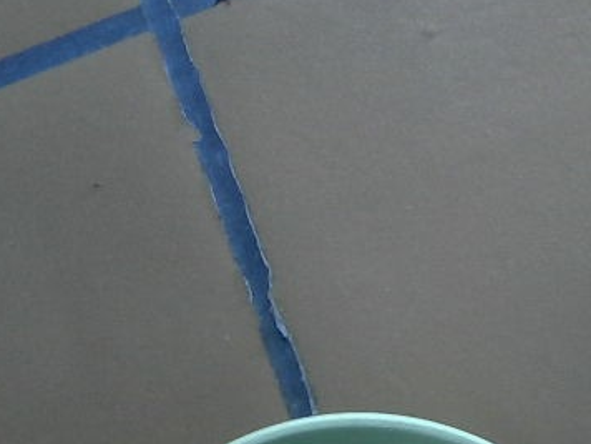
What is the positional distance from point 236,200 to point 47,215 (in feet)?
0.200

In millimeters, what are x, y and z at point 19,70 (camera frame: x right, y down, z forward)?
(-91, -50, 267)

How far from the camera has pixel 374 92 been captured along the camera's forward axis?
249 millimetres

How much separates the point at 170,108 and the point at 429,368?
118 mm

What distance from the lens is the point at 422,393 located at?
22.3 centimetres

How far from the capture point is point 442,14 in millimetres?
253

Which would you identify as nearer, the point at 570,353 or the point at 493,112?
the point at 570,353

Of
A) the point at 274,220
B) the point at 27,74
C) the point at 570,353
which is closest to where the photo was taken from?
the point at 570,353

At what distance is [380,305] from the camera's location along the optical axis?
23.1cm

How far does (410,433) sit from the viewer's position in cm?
16.8

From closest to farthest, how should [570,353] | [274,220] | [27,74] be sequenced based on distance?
[570,353] → [274,220] → [27,74]

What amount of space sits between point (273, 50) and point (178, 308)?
0.293ft

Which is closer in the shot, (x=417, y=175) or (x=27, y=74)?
(x=417, y=175)

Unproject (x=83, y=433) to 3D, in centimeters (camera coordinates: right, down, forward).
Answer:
(-6.4, 6.4, 23.3)

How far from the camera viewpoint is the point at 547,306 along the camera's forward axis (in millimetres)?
225

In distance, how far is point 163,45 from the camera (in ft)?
0.861

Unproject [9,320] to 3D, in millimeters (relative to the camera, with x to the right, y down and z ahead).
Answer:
(-89, 31, 245)

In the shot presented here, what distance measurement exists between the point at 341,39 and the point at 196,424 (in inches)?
5.15

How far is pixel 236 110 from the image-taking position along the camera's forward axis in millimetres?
253

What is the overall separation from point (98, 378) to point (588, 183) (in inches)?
6.37

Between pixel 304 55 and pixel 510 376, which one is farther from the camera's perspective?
pixel 304 55

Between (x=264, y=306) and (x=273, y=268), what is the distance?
0.012 meters

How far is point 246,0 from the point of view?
0.263m
